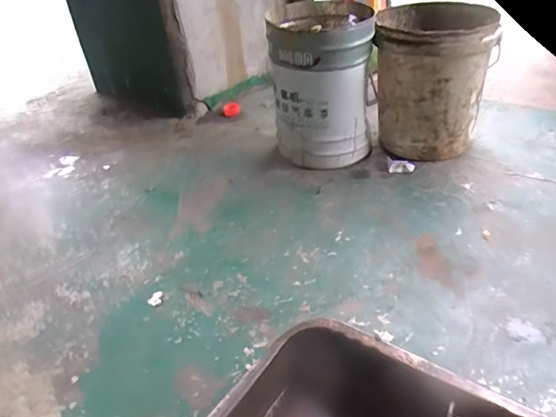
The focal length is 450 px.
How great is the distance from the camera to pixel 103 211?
1078mm

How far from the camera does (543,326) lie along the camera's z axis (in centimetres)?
68.1

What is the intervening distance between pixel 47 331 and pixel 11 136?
940mm

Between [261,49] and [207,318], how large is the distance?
102.1 centimetres

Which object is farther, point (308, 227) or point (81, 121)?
point (81, 121)

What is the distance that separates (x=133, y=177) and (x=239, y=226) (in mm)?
368

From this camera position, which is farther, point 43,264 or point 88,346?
point 43,264

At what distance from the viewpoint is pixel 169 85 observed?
147.1 centimetres

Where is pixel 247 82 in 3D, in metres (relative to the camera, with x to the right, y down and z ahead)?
(-0.096, -0.409, 1.486)

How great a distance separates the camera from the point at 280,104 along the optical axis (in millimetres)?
1072

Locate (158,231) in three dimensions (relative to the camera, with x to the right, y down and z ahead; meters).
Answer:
(-0.258, 0.050, 0.994)

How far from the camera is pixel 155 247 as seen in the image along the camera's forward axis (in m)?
0.954

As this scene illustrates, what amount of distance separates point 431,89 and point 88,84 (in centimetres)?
118.9

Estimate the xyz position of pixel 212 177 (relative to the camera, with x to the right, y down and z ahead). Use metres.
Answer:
(-0.162, -0.077, 1.139)

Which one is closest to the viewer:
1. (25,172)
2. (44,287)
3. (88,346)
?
(88,346)

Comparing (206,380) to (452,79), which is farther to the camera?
(452,79)

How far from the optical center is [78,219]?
1055mm

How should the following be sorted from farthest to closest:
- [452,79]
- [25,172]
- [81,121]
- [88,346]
1. [81,121]
2. [25,172]
3. [452,79]
4. [88,346]

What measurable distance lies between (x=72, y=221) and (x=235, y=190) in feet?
1.227

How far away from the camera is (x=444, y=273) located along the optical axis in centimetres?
80.3

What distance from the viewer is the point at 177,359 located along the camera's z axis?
0.717 meters

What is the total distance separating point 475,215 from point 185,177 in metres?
0.695

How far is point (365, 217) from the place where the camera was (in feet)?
3.119
